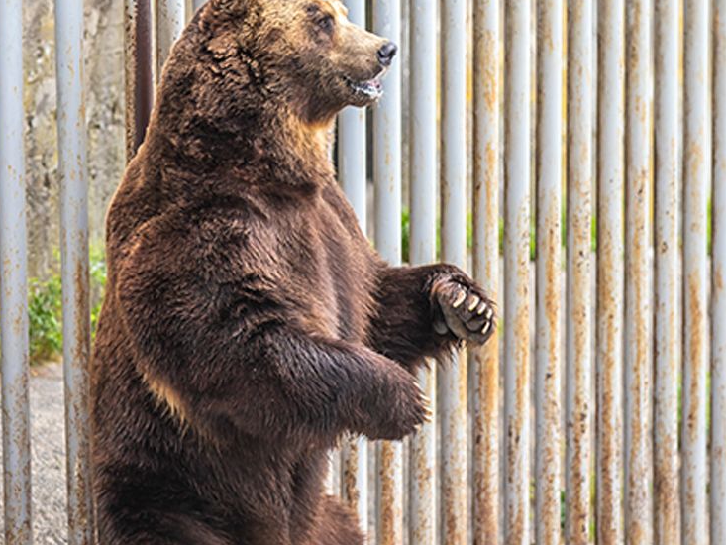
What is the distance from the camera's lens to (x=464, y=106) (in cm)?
816

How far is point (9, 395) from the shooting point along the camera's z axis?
7438 mm

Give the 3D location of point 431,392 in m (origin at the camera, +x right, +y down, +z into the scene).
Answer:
(0.19, 0.34, 8.28)

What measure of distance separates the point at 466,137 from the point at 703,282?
89cm

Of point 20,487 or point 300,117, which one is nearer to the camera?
point 300,117

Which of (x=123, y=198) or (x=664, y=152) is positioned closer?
(x=123, y=198)

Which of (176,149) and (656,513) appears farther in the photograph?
(656,513)

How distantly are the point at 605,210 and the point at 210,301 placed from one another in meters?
3.34

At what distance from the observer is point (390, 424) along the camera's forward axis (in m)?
5.56

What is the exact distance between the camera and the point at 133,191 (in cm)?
598

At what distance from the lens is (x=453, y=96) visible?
816 cm

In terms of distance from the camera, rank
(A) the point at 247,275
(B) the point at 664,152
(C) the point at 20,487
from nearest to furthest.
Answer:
(A) the point at 247,275
(C) the point at 20,487
(B) the point at 664,152

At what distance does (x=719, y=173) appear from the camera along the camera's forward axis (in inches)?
359

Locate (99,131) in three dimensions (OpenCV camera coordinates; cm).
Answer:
(-126, -68, 1395)

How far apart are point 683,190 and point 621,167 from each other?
0.41 meters

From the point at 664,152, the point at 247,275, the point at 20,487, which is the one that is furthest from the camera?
the point at 664,152

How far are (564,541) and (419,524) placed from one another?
1513 millimetres

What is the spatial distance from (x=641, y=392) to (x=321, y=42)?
3244 millimetres

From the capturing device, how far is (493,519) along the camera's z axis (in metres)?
8.46

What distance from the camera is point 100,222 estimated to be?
14.4 meters

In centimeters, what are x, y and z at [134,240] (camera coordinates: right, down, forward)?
(-46, -6, 582)

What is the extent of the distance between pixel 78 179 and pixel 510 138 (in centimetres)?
153

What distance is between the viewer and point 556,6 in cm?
842
